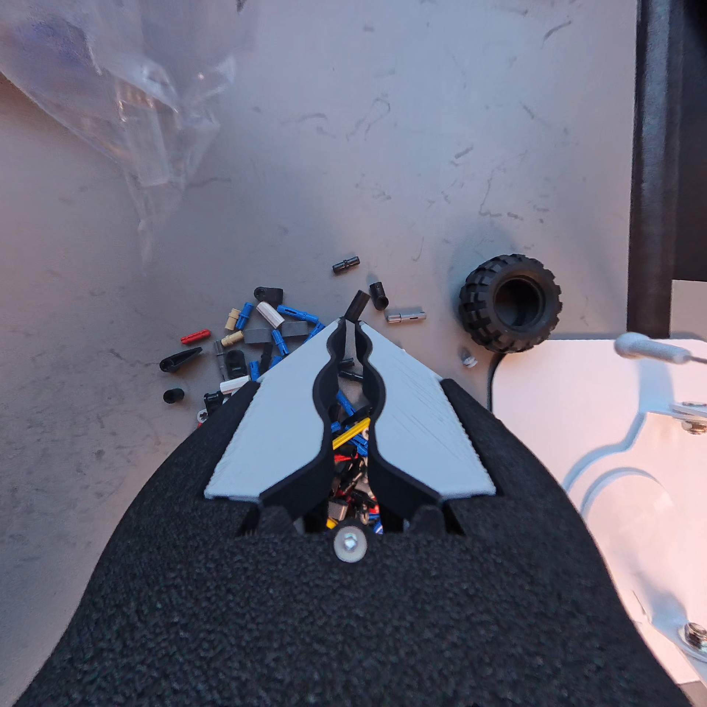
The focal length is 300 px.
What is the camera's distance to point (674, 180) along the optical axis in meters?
0.199

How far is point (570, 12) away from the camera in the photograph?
19.0 centimetres

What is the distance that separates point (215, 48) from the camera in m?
0.169

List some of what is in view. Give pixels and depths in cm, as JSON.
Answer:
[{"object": "table", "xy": [382, 153], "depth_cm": 17.9}, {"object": "small black peg", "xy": [355, 304], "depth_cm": 17.1}]

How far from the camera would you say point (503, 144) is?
0.187 meters

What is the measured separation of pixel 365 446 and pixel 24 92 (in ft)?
0.877

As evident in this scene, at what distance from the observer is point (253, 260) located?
6.78 inches

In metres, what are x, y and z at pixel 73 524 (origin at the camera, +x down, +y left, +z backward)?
(0.094, 0.153, -0.162)

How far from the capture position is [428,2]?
7.12 inches

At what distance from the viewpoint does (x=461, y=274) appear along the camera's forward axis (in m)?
0.185

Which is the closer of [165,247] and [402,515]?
[402,515]

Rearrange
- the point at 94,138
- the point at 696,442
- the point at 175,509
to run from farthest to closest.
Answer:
the point at 696,442 > the point at 94,138 > the point at 175,509

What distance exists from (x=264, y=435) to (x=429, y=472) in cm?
4.2

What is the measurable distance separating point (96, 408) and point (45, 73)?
183mm

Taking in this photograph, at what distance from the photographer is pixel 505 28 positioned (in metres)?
0.186

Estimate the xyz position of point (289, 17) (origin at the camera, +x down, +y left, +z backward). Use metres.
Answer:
(-0.195, 0.037, -0.173)

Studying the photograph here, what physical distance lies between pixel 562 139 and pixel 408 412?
0.222 meters

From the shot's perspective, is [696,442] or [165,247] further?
[696,442]
